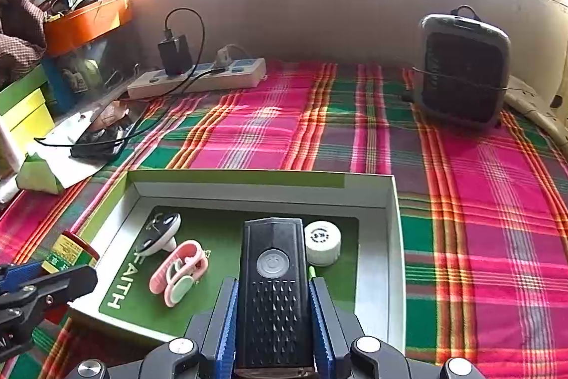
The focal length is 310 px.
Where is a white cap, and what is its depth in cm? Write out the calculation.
Pixel: (322, 242)
Edge pixels: (321, 220), (325, 267)
Apparent size = sqrt((325 - 321)^2 + (267 - 220)^2) = 47 px
Real size ≈ 3.2 cm
Distance = focal length * real size / apparent size = 310 * 3.2 / 47 = 21.1 cm
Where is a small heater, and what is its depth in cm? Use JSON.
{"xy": [464, 73], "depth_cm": 26.5}
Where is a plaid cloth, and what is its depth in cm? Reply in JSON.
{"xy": [497, 250], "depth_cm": 19.4}
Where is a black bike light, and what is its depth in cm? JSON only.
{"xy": [273, 280], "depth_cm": 11.4}
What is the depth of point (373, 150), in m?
0.297
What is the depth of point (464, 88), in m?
0.277
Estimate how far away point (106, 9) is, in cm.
46.8
